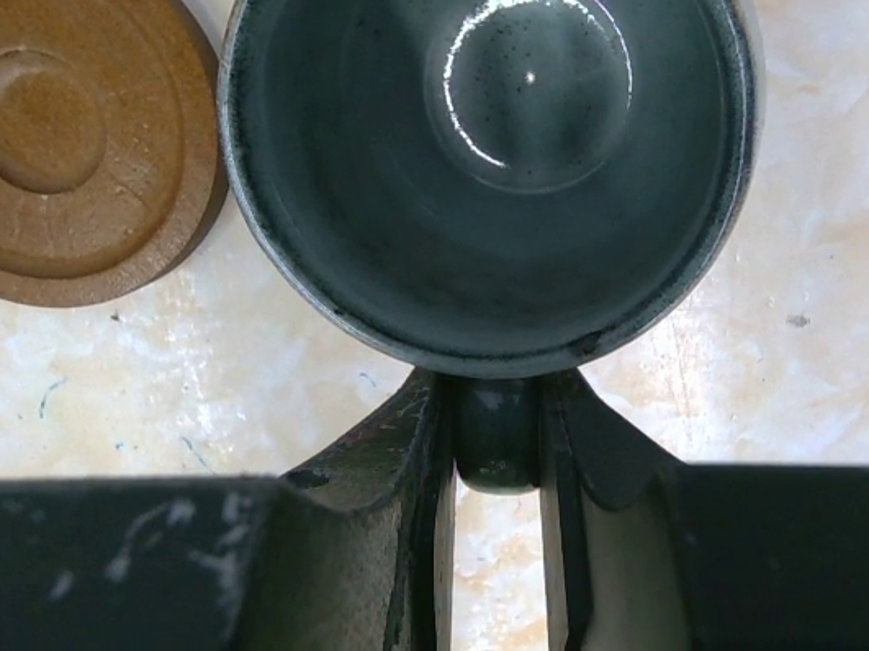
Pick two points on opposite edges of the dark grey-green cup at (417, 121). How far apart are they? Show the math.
True size ≈ 8.3 cm
Edges: (221, 121), (758, 121)
Apparent size = 758 − 221 = 537 px
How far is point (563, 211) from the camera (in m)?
0.125
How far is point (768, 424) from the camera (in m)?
0.211
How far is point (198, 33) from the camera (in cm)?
17.9
